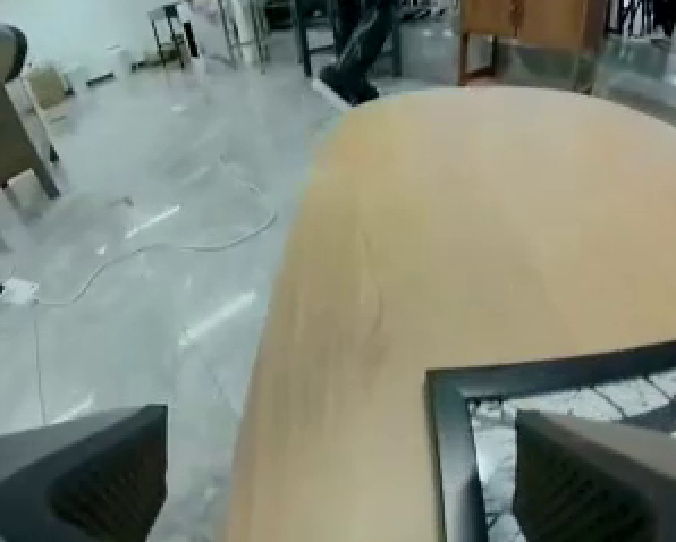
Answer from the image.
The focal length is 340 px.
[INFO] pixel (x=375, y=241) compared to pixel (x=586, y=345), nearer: pixel (x=586, y=345)
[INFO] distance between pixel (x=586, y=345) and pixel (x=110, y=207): 1.579 m
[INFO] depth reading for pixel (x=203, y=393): 0.651 m
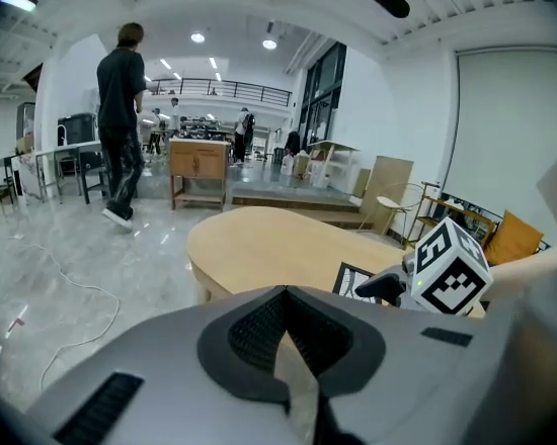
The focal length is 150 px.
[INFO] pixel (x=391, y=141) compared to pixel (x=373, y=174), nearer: pixel (x=391, y=141)
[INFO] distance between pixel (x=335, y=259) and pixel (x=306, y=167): 3.064 m
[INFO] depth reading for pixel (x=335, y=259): 0.424 m
